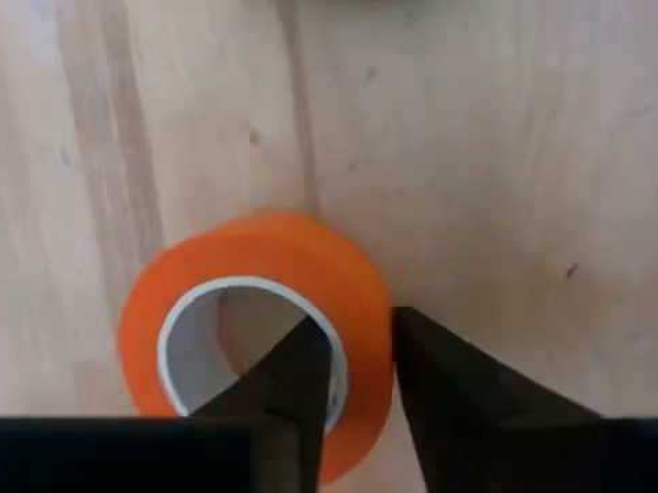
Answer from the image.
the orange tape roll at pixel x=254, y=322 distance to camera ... 12.2 centimetres
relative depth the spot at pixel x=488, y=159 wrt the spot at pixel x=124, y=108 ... -2.3 centimetres
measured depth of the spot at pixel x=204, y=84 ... 11.7 centimetres
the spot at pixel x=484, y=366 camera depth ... 7.3 centimetres
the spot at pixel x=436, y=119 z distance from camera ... 10.3 centimetres
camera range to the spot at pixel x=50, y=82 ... 13.0 centimetres
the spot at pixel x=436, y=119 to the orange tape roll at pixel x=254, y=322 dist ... 7.0 centimetres
